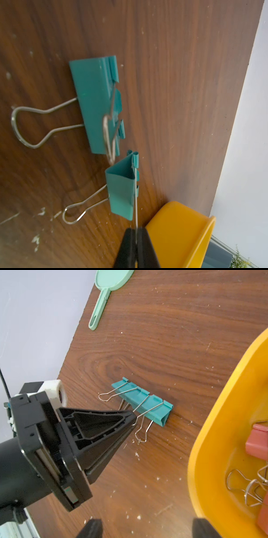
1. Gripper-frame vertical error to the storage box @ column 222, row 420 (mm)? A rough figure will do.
A correction of 26 mm up.
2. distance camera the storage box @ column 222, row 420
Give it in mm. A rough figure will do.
Roughly 147 mm from the viewpoint.
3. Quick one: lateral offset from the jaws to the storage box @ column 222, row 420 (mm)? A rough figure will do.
From here, 67 mm right.
